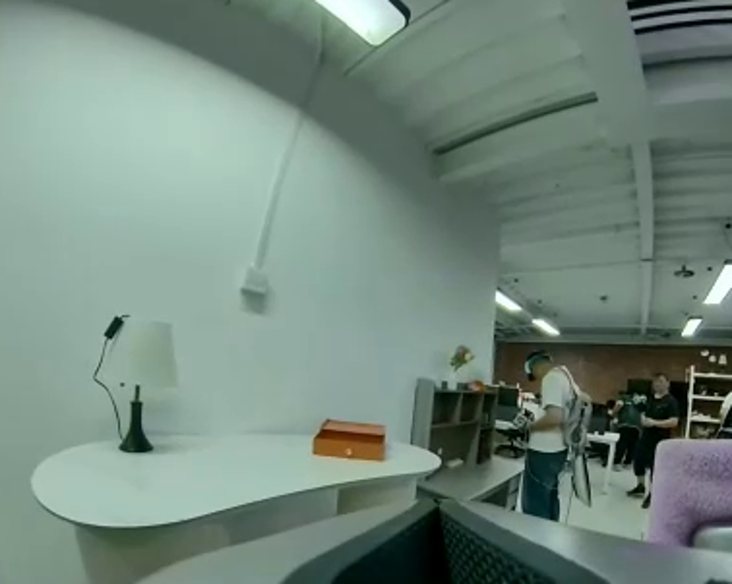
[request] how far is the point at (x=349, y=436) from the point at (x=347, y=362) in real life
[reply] 0.43 metres.
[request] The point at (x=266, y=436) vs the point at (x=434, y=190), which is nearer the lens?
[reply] The point at (x=266, y=436).
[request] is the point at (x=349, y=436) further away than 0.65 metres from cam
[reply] Yes.
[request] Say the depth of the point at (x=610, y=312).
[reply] 3.71 metres.
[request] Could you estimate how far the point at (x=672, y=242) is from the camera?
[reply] 1.89 metres.
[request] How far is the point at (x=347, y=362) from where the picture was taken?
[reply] 1.38 metres.
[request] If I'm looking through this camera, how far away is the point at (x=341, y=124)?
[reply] 1.51 metres.
